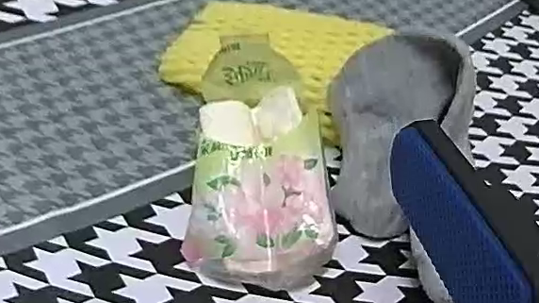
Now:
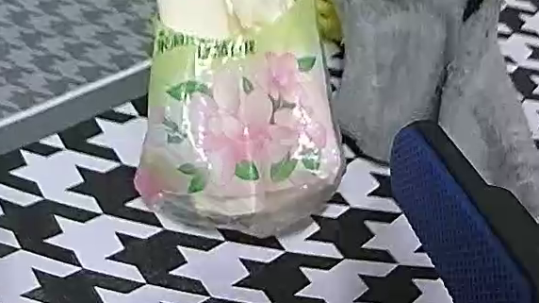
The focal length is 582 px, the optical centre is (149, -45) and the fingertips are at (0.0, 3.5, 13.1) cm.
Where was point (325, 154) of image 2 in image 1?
[322, 227]
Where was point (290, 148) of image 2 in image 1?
[297, 223]
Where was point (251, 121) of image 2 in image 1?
[269, 205]
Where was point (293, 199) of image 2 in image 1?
[299, 260]
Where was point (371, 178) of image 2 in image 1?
[361, 250]
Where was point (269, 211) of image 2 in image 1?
[281, 269]
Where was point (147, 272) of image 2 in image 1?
out of view
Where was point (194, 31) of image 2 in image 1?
[228, 140]
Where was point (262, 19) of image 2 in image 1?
[278, 131]
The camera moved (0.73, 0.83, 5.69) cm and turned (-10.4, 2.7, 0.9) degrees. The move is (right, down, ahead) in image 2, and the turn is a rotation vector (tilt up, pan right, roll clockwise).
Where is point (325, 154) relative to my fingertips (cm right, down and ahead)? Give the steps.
Same point in image 1: (322, 227)
Lens distortion: too large to triangulate
Estimated depth ≈ 12.9 cm
Right of the camera ≈ 4.2 cm
Down from the camera ≈ 4.8 cm
Offset = (right, down, depth) − fingertips = (4.2, 4.8, 12.9) − (0.0, 3.5, 13.1) = (4.2, 1.3, -0.2) cm
Would the fingertips close on that exact spot? maybe
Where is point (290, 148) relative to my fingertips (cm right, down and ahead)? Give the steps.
Same point in image 1: (297, 223)
Lens distortion: too large to triangulate
Estimated depth ≈ 13.2 cm
Right of the camera ≈ 3.4 cm
Down from the camera ≈ 4.7 cm
Offset = (right, down, depth) − fingertips = (3.4, 4.7, 13.2) − (0.0, 3.5, 13.1) = (3.4, 1.2, 0.1) cm
Would the fingertips close on that exact spot? maybe
